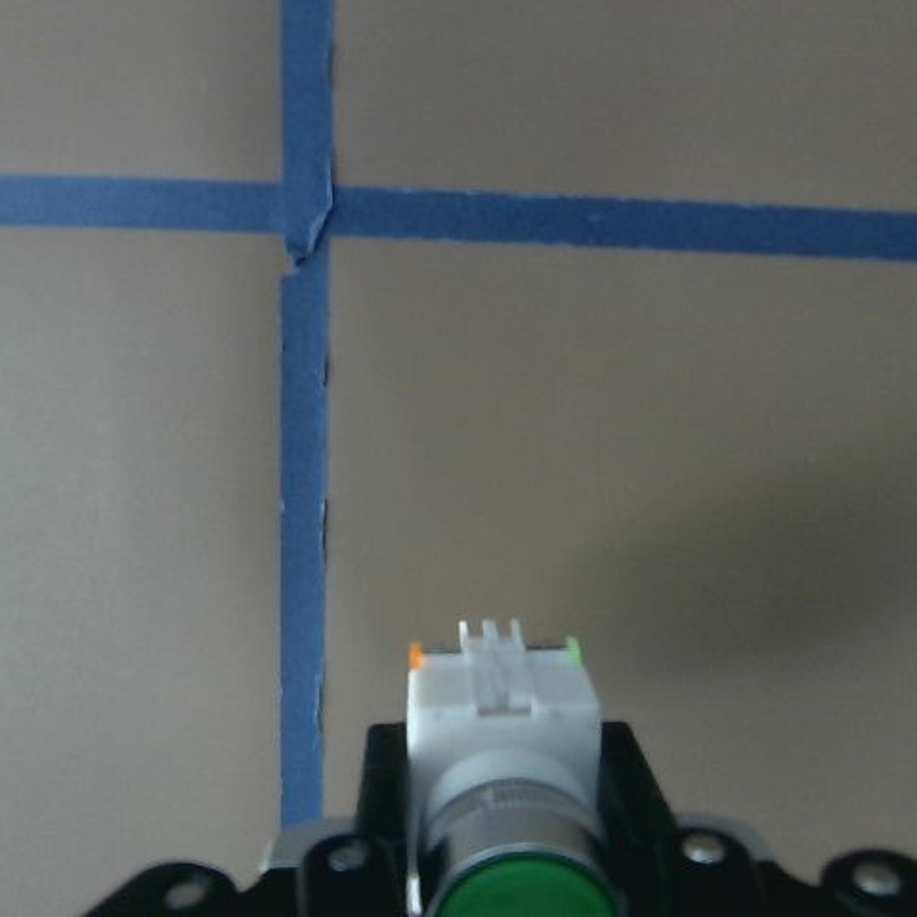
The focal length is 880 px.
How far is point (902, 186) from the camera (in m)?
0.18
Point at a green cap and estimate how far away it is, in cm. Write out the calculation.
Position in the image: (522, 883)
Opposite edges: (457, 885), (600, 885)
Size in pixels = 600 - 457 = 143 px
Actual size ≈ 1.8 cm
Depth = focal length · actual size / size in pixels = 880 · 1.8 / 143 = 11.1 cm
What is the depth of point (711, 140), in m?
0.17
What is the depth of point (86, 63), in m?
0.17
